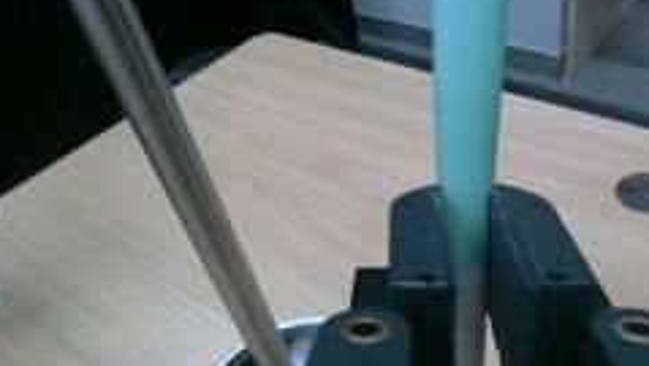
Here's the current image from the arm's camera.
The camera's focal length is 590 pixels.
(1) Okay, point 511,264 versus point 191,250: which one's closer to the camera? Tell me briefly.
Solution: Point 511,264, I think.
(2) Is the spatula at 471,47 further away from the camera than point 370,223? Reply YES or NO.
Solution: NO
(3) From this vantage point, how far off is point 435,329 (centimeters)? Tell me briefly.
Solution: I'd estimate 7.4 centimetres.
(4) How far is point 435,329 from the spatula at 471,47 (centimeters)? Tell me briefly.
Solution: Looks like 4.0 centimetres.
